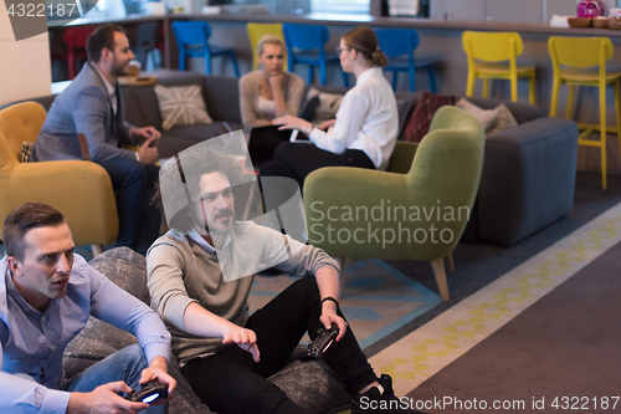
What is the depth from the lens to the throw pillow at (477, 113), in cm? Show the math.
Edges: (461, 98), (492, 123)
Physical span across the line of sight: about 23.1 cm
Span in pixels = sqrt((492 - 461)^2 + (123 - 98)^2) = 40 px
Focal length: about 670 px
Distance from the camera = focal length * physical span / span in pixels = 670 * 23.1 / 40 = 386.9 cm
